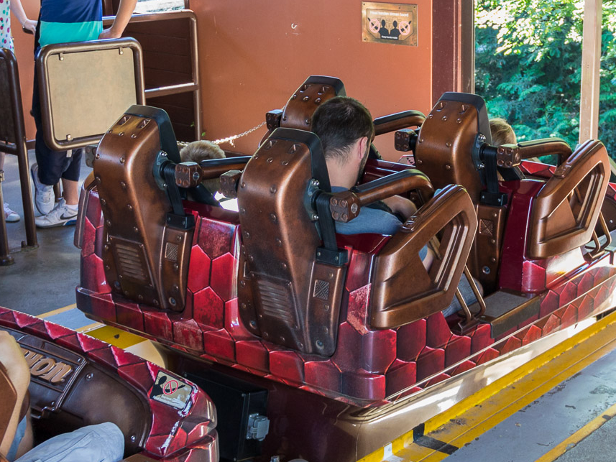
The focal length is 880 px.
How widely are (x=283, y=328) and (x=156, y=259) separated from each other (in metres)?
0.55

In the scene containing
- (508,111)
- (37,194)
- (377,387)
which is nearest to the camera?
(377,387)

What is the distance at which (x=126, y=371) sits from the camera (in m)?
2.21

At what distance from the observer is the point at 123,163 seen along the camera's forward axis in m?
2.77

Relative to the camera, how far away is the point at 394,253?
2.43 metres

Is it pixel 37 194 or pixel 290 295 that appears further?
pixel 37 194

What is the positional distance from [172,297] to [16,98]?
7.84 feet

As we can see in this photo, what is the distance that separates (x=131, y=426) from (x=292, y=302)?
627 mm

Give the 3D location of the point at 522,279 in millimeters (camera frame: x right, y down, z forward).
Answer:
(779, 178, 3165)

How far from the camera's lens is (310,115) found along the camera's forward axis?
342 centimetres

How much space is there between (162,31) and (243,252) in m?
5.51

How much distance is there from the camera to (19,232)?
5418mm

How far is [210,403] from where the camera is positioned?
2.14 meters

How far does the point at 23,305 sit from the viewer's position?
4275 mm

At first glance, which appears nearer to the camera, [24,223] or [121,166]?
[121,166]

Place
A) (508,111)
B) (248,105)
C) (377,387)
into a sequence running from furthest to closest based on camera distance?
(508,111) > (248,105) > (377,387)

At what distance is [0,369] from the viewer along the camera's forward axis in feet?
5.07

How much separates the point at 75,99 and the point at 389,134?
235 cm

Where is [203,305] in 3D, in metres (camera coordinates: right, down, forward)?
(-0.34, 0.24, 2.88)

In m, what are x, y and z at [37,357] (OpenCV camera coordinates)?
(-0.72, 0.34, 2.37)

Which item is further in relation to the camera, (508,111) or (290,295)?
(508,111)

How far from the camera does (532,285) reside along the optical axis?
3.16 metres

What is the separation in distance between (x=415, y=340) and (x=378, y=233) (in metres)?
0.35
